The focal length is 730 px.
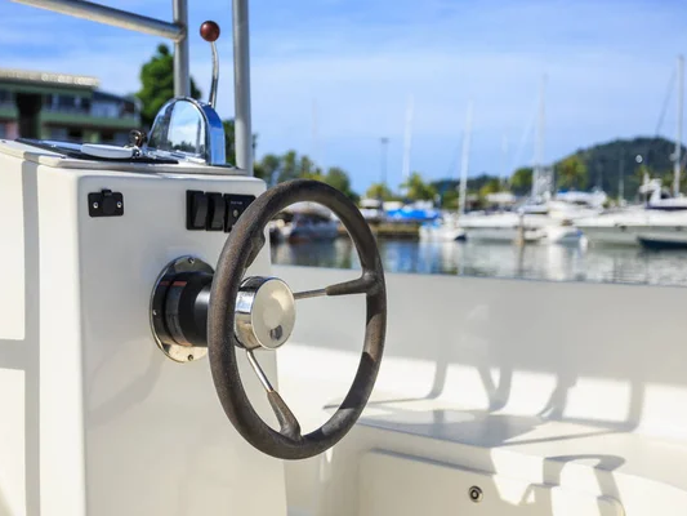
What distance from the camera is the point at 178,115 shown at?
1119 mm

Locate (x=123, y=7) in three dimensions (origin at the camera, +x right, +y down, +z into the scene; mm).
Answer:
(-371, -422, 1224)

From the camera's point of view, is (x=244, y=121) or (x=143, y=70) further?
(x=143, y=70)

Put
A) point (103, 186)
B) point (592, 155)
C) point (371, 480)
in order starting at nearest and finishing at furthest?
point (103, 186), point (371, 480), point (592, 155)

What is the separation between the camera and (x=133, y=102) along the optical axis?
58.0ft

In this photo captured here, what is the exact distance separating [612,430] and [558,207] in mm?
17459

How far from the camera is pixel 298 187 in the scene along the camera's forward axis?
761mm

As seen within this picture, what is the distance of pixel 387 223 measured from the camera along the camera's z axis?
16513 millimetres

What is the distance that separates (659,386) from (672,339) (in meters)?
0.09

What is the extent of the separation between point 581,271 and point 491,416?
510 inches

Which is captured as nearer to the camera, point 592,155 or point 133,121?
point 592,155

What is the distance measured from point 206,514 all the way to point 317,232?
10.8 m

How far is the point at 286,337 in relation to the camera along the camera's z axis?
30.1 inches

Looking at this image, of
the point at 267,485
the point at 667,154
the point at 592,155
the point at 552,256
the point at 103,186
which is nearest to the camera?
the point at 103,186

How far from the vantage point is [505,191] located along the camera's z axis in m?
21.5

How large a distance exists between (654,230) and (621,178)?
2.30 m

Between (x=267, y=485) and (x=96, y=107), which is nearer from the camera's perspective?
(x=267, y=485)

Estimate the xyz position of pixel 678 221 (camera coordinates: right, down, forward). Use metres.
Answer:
(3.98, -0.44, 8.72)

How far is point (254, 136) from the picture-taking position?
1599 mm

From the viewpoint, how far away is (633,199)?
9.83 m

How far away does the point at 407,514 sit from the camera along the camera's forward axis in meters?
1.27

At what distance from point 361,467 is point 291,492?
0.16 metres

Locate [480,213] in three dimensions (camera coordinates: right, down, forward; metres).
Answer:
(3.70, -1.21, 19.83)
